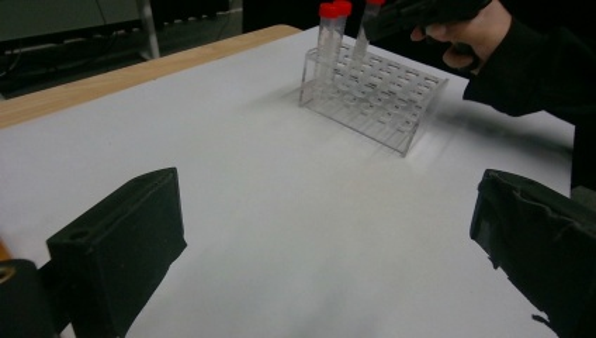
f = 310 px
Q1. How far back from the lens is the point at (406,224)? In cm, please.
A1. Its depth is about 27.8 cm.

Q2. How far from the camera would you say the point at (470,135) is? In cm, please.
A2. Somewhere near 40.6 cm.

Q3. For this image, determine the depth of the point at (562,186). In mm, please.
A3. 343 mm or so.

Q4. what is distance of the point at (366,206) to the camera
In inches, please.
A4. I'd say 11.4 in.

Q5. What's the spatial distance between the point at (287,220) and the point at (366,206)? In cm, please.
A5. That's roughly 7.8 cm.

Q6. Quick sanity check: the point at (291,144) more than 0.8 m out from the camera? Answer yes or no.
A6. No

